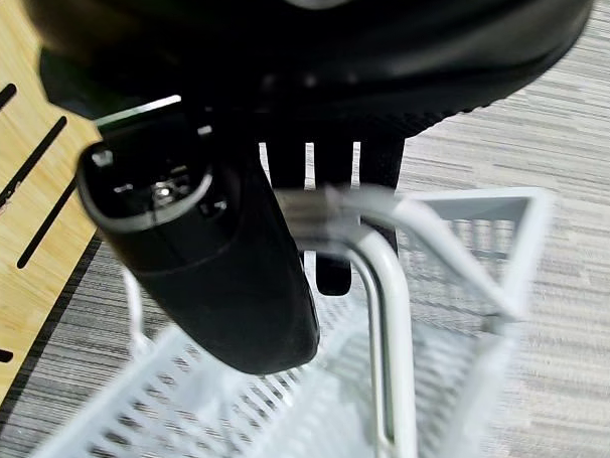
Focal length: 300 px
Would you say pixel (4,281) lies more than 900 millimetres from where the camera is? no
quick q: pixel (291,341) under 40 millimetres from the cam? no
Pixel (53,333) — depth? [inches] It's 23.9 inches away.
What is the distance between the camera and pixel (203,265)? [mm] 60 millimetres or so.
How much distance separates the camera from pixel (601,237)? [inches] It's roughly 30.9 inches from the lens.
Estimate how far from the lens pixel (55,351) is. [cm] 59.3 centimetres from the camera.
